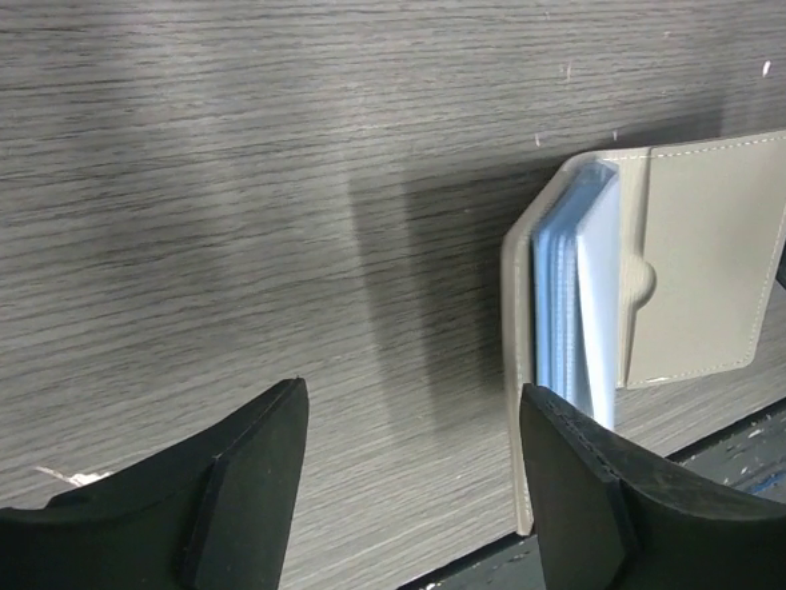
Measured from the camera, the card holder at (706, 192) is twenty centimetres away.
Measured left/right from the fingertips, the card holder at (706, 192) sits ten centimetres to the right.
